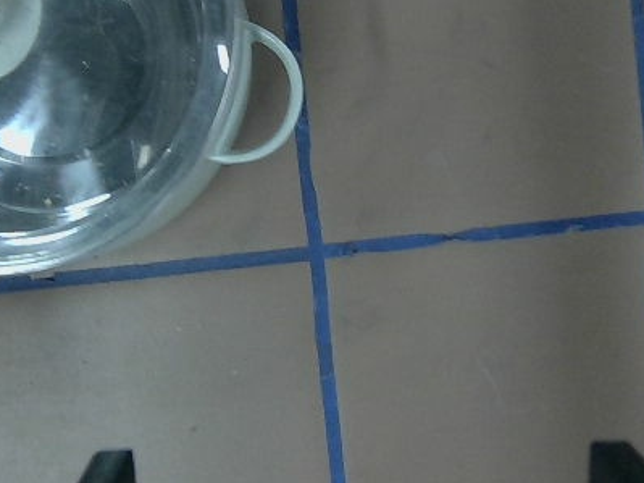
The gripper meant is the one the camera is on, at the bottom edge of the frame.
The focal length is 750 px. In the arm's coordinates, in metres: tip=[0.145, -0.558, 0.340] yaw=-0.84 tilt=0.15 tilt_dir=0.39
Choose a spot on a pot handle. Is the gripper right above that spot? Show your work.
Pot handle: at (260, 36)
Going straight down, the gripper lands at: (297, 292)
Offset right in the picture ≈ -0.021 m
Offset up in the picture ≈ 0.142 m
Picture right, in the arm's axes = (cos(yaw), sin(yaw)) = (cos(-0.84), sin(-0.84)) = (0.667, -0.745)
Picture up, in the arm's axes = (-sin(yaw), cos(yaw)) = (0.745, 0.667)
Move = offset right × picture right + offset up × picture up = -0.021 × (0.667, -0.745) + 0.142 × (0.745, 0.667) = (0.092, 0.110) m
Target = tip + move = (0.145, -0.558) + (0.092, 0.110) = (0.237, -0.448) m
Length of the move = √(0.092² + 0.110²) = 0.143 m
Lined up (within 0.02 m)? 0.143 ≥ 0.02, so no
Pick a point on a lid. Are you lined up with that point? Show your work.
Lid: at (13, 8)
Going straight down, the gripper lands at: (297, 292)
Offset right in the picture ≈ -0.122 m
Offset up in the picture ≈ 0.141 m
Picture right, in the arm's axes = (cos(yaw), sin(yaw)) = (cos(-0.84), sin(-0.84)) = (0.667, -0.745)
Picture up, in the arm's axes = (-sin(yaw), cos(yaw)) = (0.745, 0.667)
Move = offset right × picture right + offset up × picture up = -0.122 × (0.667, -0.745) + 0.141 × (0.745, 0.667) = (0.024, 0.185) m
Target = tip + move = (0.145, -0.558) + (0.024, 0.185) = (0.169, -0.373) m
Length of the move = √(0.024² + 0.185²) = 0.187 m
Lined up (within 0.02 m)? 0.187 ≥ 0.02, so no
